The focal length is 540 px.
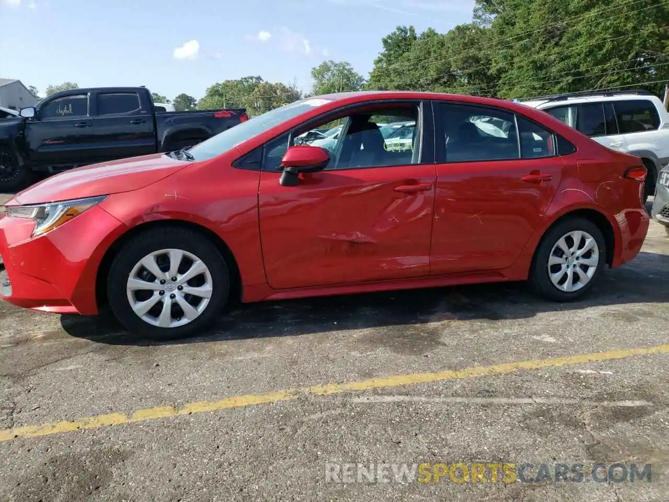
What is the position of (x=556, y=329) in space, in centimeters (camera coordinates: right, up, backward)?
(159, -56, -384)

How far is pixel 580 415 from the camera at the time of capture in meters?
2.72

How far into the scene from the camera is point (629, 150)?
320 inches

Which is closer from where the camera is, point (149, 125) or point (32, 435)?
point (32, 435)

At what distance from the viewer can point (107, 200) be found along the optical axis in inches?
130

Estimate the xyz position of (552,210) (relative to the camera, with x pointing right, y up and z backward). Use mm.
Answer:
(1683, 313, -4141)

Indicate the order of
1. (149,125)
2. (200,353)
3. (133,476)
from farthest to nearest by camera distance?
(149,125) → (200,353) → (133,476)

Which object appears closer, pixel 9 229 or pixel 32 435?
pixel 32 435

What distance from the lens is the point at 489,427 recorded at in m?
2.60

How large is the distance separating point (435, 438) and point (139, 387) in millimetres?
1614

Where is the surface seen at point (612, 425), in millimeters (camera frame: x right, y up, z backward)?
(1369, -858, -2635)

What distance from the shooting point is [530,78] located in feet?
156

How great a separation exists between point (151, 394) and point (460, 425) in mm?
1623

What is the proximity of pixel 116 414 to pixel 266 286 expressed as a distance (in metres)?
1.29

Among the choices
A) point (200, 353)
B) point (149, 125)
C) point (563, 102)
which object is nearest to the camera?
point (200, 353)

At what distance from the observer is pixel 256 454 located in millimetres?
2381

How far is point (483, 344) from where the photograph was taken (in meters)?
3.54

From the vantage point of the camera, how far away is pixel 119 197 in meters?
3.32

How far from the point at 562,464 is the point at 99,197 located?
2.92 metres

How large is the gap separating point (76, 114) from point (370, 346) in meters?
8.66

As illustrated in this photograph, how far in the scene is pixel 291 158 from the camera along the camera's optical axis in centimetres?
345

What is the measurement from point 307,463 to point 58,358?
1885 millimetres

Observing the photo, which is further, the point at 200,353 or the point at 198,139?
the point at 198,139
